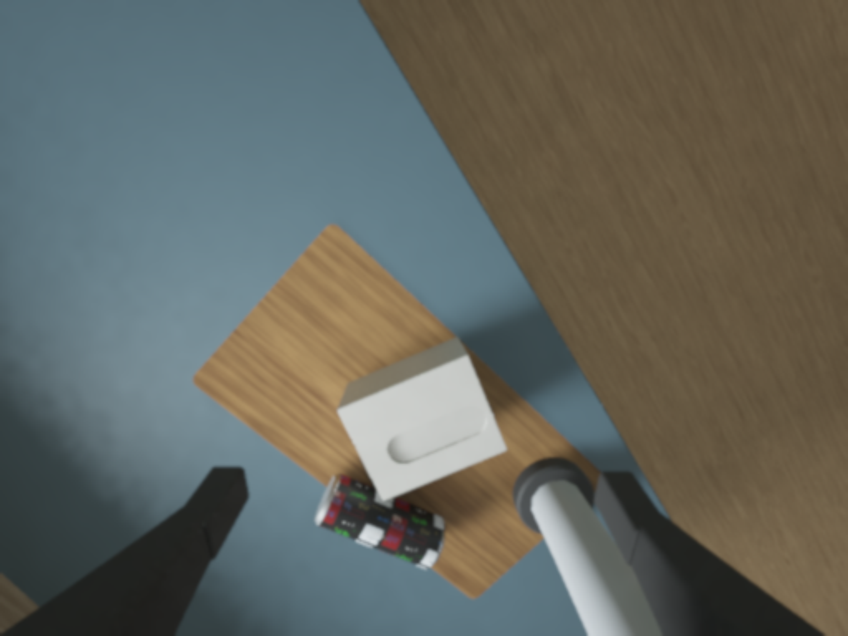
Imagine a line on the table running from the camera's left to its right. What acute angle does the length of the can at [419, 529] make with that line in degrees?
28
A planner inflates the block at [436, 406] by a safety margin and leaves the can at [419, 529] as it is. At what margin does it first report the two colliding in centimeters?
2
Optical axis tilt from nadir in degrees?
12
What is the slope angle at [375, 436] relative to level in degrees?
0
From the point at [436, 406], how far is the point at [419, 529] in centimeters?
15
